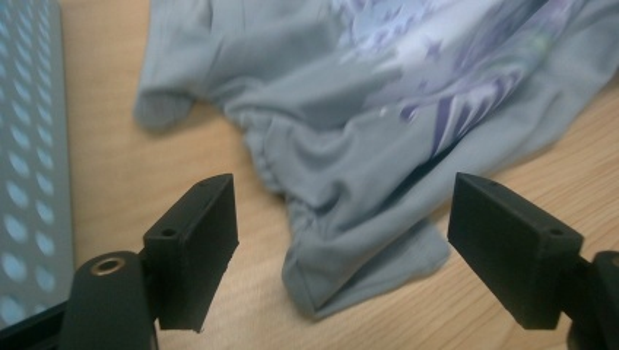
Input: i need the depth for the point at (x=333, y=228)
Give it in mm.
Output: Approx. 148 mm.
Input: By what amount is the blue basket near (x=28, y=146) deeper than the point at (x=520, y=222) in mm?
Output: Approx. 70 mm.
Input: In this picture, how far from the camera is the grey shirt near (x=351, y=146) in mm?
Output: Approx. 173 mm.
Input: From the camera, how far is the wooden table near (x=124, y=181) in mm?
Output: Approx. 171 mm.
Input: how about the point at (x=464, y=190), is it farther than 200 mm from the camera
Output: No.
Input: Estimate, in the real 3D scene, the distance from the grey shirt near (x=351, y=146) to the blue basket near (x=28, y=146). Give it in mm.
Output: Approx. 152 mm.
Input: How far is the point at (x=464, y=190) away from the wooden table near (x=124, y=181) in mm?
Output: Approx. 165 mm.
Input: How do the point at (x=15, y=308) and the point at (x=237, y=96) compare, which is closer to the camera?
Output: The point at (x=15, y=308).
